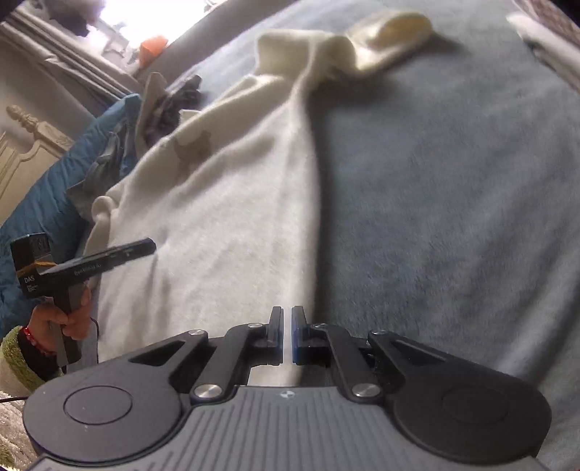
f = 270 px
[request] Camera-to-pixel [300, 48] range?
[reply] 29.6 cm
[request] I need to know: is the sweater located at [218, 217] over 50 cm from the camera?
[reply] no
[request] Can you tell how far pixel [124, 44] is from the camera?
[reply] 158.5 cm
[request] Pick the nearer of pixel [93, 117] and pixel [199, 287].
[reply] pixel [199, 287]
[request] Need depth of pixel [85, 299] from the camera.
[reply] 26.1 cm
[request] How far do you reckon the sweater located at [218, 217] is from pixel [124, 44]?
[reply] 263.1 cm
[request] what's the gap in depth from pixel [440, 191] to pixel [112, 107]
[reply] 69.3 cm
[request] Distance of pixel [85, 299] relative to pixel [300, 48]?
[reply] 42.7 cm
